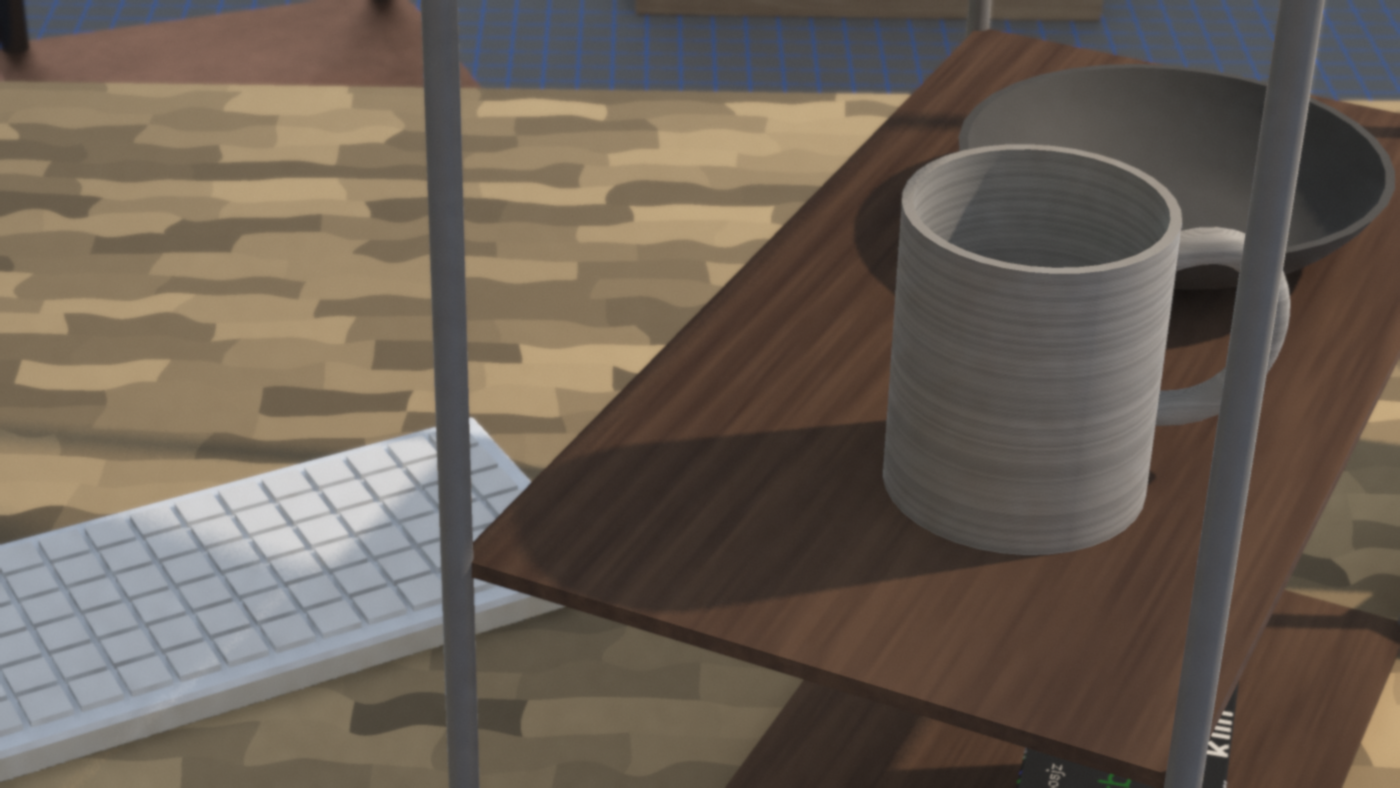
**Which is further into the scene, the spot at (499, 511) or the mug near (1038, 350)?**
spot at (499, 511)

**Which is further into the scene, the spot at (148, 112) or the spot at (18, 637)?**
spot at (148, 112)

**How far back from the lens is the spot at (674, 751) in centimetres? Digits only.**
98.2

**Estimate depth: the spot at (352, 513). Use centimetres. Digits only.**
108.1

